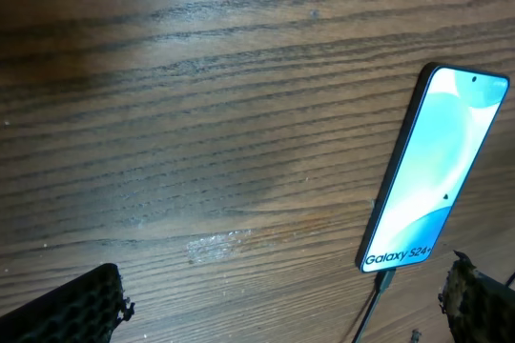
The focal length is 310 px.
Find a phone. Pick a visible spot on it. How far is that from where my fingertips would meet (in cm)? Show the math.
Where the fingertips would meet: at (271, 282), depth ≈ 9.5 cm
Phone: at (459, 93), depth ≈ 19.0 cm
Forward = object depth − fingertip depth = 19.0 − 9.5 = 9.5 cm
Right of the fingertips ≈ 11.5 cm
Down from the fingertips ≈ -8.2 cm
Total distance = √(forward² + right² + down²) = √(9.5² + 11.5² + (-8.2)²) = 17.0 cm
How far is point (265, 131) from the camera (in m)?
0.16
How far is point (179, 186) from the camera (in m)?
0.15
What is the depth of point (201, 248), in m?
0.18
